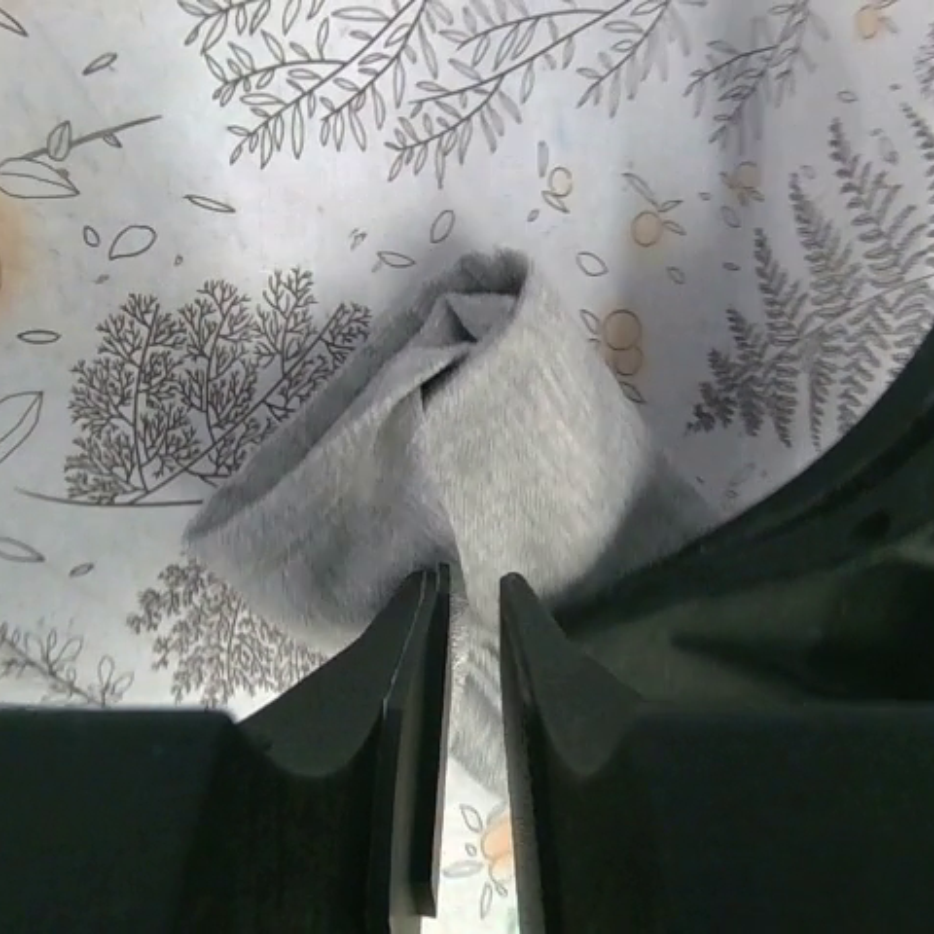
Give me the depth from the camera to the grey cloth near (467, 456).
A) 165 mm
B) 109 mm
A) 165 mm
